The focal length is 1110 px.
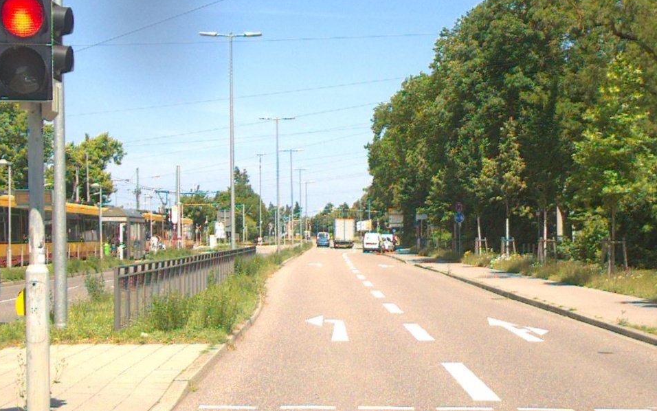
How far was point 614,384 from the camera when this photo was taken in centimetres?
1131

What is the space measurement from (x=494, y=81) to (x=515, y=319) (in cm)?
4082

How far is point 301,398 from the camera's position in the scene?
405 inches

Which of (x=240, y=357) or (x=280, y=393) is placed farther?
(x=240, y=357)

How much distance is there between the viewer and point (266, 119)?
71.5 m

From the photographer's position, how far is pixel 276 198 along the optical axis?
7111cm

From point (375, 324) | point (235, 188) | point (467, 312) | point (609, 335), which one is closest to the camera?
point (609, 335)

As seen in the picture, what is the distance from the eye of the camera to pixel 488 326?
18676 mm

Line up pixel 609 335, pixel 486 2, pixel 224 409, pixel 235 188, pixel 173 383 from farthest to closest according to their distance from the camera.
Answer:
pixel 486 2, pixel 235 188, pixel 609 335, pixel 173 383, pixel 224 409

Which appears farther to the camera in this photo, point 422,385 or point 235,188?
point 235,188

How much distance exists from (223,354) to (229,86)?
28.9 meters

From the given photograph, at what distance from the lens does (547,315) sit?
21.3m

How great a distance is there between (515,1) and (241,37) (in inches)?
872

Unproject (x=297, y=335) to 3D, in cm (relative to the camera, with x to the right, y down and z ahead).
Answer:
(-47, 188, 1683)

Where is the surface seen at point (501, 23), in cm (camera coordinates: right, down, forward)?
(913, -915, 5862)

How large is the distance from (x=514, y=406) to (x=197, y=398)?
9.54 feet

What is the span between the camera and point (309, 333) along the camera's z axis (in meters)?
17.2

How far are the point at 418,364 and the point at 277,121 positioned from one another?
193 ft

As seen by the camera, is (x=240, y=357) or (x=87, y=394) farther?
(x=240, y=357)

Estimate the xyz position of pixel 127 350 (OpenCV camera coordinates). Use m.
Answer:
(-2.47, 1.70, 13.67)

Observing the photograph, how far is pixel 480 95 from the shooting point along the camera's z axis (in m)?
59.9

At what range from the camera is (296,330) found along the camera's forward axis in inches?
701

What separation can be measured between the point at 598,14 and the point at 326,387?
81.4 feet
